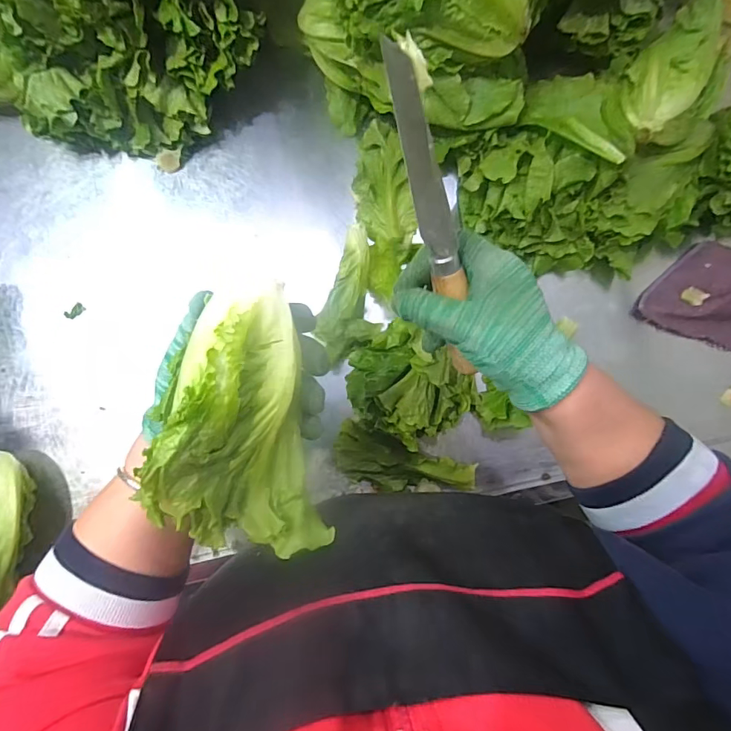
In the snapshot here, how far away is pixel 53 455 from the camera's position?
1.523 feet

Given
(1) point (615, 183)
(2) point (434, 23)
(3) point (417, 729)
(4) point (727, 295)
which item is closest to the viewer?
(3) point (417, 729)

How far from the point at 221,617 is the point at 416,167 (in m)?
0.26

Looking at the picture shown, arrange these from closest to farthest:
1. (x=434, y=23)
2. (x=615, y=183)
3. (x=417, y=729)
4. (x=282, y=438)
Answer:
(x=417, y=729)
(x=282, y=438)
(x=434, y=23)
(x=615, y=183)

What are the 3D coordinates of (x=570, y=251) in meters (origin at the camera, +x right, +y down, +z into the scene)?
(0.208, -0.116, 0.464)

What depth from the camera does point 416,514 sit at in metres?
0.28

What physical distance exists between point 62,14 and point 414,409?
461mm

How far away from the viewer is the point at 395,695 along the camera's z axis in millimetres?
190

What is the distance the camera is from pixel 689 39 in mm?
422

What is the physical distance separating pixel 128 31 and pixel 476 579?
51.2cm

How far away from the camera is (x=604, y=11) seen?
0.45 metres

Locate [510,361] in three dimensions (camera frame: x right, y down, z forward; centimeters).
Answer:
(8.6, -0.2, 26.9)

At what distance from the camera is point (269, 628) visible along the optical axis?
0.22m

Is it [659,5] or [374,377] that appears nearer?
[374,377]

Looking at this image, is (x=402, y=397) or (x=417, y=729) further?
(x=402, y=397)

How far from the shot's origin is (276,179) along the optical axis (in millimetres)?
502

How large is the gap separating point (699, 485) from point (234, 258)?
441 mm

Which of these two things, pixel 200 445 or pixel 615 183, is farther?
pixel 615 183

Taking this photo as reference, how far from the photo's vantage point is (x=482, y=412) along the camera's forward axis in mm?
463

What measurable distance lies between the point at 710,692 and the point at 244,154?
0.56 meters

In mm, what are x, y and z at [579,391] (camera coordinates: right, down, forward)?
(130, 16, 277)

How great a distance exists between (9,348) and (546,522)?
52.9cm

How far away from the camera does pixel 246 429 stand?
0.25 metres
